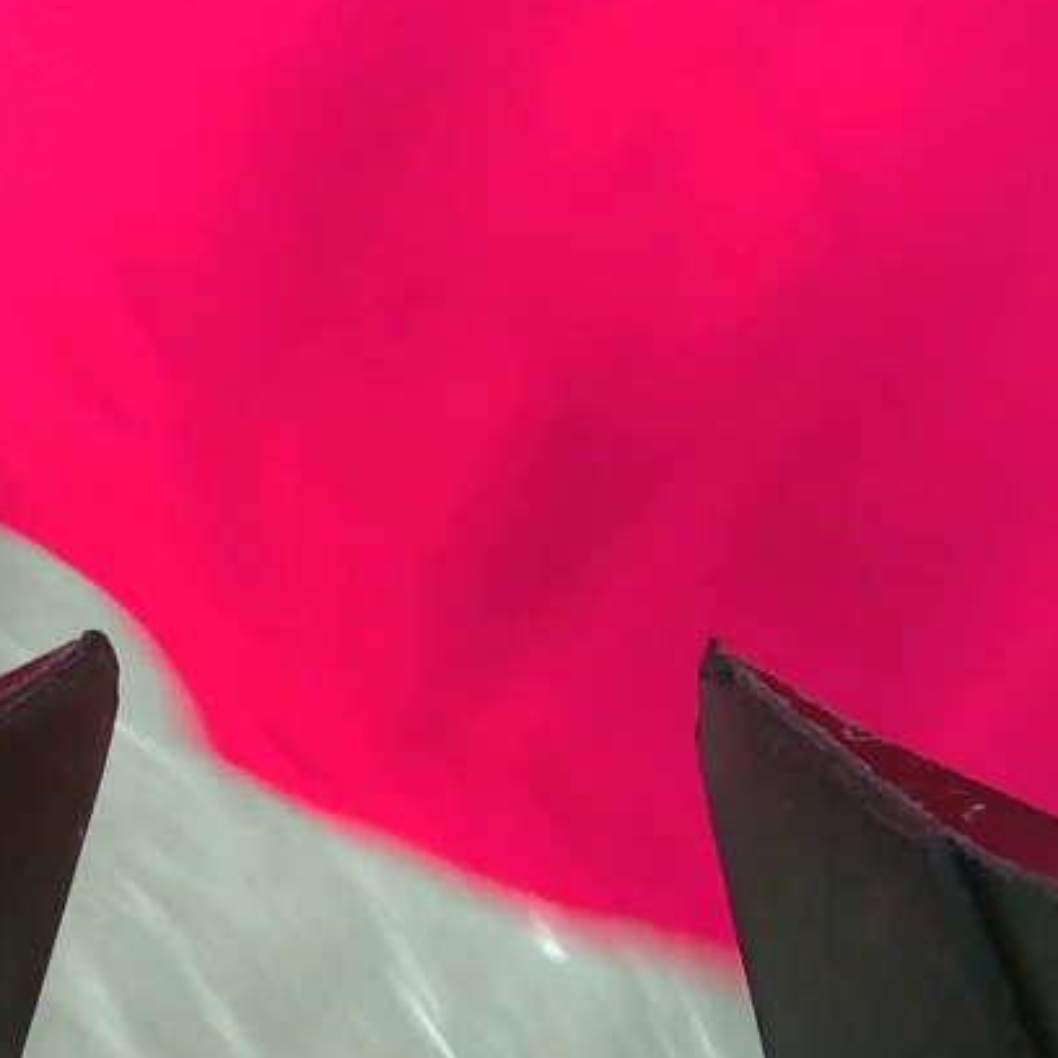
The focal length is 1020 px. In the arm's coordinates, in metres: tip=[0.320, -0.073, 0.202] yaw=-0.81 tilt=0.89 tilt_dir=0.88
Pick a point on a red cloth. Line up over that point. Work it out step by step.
Red cloth: at (473, 317)
Spot straight below the gripper: (505, 605)
Error right in the image ~ -0.010 m
Error up in the image ~ 0.091 m
Image right, in the arm's axes = (cos(yaw), sin(yaw)) = (cos(-0.81), sin(-0.81)) = (0.689, -0.724)
Image up, in the arm's axes = (-sin(yaw), cos(yaw)) = (0.724, 0.689)
Move = error right * image right + error up * image up = -0.010 * (0.689, -0.724) + 0.091 * (0.724, 0.689) = (0.059, 0.070) m
New position = tip + move = (0.320, -0.073) + (0.059, 0.070) = (0.379, -0.003) m
Distance to move = sqrt(0.059**2 + 0.070**2) = 0.092 m
Lined up to begin with (within 0.02 m)? 0.092 >= 0.02, so no
